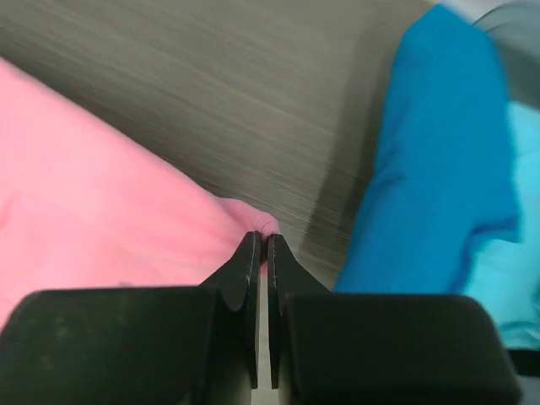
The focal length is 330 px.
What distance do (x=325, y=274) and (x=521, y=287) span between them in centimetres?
18.5

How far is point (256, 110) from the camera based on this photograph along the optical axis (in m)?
0.336

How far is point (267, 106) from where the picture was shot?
13.30 inches

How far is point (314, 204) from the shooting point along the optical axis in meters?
0.339

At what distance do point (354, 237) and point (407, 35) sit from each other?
16.7cm

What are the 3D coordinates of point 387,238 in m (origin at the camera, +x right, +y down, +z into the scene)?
(0.082, 0.026, 0.233)

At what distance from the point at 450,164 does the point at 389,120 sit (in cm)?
5.6

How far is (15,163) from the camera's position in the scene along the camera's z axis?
23.9 cm

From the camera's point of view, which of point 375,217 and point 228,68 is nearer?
point 375,217

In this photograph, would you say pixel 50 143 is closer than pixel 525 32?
Yes

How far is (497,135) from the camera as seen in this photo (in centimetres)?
24.5

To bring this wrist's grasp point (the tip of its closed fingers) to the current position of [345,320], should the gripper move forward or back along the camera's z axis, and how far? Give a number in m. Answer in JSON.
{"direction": "back", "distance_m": 0.115}

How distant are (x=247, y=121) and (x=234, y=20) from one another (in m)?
0.107

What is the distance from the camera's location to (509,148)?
0.839 feet

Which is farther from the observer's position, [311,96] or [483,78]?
[311,96]

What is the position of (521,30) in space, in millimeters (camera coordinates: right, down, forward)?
(244, -167, 320)

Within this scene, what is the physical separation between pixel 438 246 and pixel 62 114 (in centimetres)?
28.0

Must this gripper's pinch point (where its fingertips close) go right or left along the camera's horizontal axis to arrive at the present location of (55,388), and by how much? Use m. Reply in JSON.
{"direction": "left", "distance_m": 0.016}

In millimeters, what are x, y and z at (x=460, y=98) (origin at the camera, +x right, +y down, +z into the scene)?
(136, -75, 235)

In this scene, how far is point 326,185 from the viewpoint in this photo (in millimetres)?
342

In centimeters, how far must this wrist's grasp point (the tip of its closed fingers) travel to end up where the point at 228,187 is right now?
18.7

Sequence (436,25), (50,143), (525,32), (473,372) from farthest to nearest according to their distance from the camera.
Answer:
(525,32), (436,25), (50,143), (473,372)

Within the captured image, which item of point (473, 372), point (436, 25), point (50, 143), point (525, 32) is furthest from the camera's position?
point (525, 32)

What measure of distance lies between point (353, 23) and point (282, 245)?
323 mm

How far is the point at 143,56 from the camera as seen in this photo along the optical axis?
323 mm

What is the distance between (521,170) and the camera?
30.9cm

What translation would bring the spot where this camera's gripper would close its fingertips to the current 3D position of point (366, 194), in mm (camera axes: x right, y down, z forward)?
(77, -24, 108)
